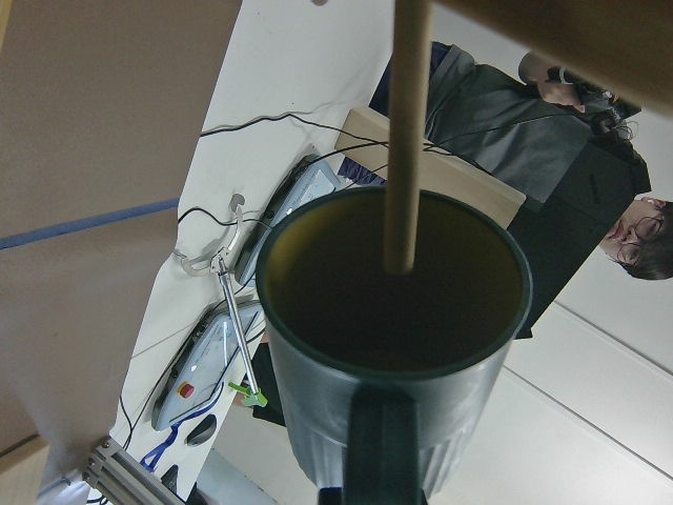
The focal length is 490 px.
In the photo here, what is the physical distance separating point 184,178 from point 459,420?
1.307 ft

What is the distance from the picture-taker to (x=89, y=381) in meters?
0.533

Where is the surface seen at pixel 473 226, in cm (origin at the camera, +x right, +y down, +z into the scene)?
(4.5, -0.9, 16.1)

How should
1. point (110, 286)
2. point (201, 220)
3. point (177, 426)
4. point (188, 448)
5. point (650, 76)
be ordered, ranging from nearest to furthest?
point (650, 76)
point (110, 286)
point (201, 220)
point (177, 426)
point (188, 448)

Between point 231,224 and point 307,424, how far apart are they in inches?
28.50

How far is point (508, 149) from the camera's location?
123.9 cm

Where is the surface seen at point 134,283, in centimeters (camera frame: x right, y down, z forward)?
(-20.7, 2.9, 49.9)

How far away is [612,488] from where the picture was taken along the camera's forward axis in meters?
2.205

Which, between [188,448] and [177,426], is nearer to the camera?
[177,426]

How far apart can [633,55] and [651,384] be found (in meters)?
2.374

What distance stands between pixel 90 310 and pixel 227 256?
1.425 ft

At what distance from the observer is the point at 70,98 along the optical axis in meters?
0.317

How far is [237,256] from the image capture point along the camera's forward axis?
3.064ft

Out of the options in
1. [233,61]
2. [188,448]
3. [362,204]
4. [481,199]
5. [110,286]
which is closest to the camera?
[362,204]

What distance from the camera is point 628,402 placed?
208.6 cm

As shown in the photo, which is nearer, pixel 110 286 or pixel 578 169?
pixel 110 286

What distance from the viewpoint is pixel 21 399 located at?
45.0 centimetres

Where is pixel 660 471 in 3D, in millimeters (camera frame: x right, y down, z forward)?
(1397, 934, 2094)

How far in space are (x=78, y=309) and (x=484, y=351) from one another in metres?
0.424

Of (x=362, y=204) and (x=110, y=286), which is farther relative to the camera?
(x=110, y=286)

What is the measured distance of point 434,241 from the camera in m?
0.175

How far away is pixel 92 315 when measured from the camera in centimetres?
46.9

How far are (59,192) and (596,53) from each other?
357 mm
